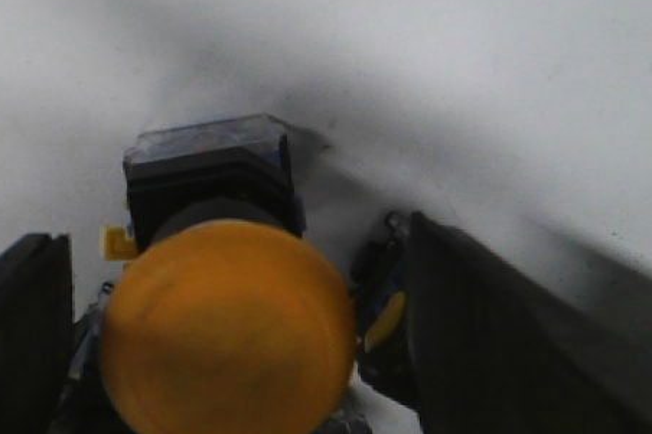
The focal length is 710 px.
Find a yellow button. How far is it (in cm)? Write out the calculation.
Position in the image: (228, 333)
Endpoints: (103, 341), (354, 341)
Apparent size = 354 - 103 = 251 px
Actual size ≈ 3.7 cm
Distance from the camera = focal length * actual size / apparent size = 710 * 3.7 / 251 = 10.5 cm
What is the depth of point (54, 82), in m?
0.168
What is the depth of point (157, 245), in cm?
10.5
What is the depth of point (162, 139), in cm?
16.6
